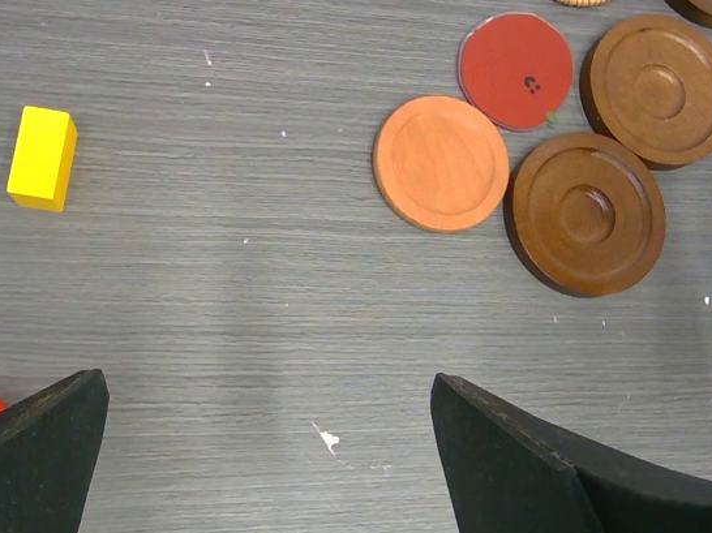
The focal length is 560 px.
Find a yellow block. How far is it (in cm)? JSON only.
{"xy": [37, 175], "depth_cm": 30.2}
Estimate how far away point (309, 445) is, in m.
0.33
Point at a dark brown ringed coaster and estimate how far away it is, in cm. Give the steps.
Pixel: (587, 209)
Endpoints: (585, 133), (585, 296)
Span in the image = 296 − 133 = 163 px
True span ≈ 10.9 cm
Distance = focal length × true span / span in the image = 560 × 10.9 / 163 = 37.4 cm
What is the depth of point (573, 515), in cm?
7.9
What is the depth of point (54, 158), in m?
0.30
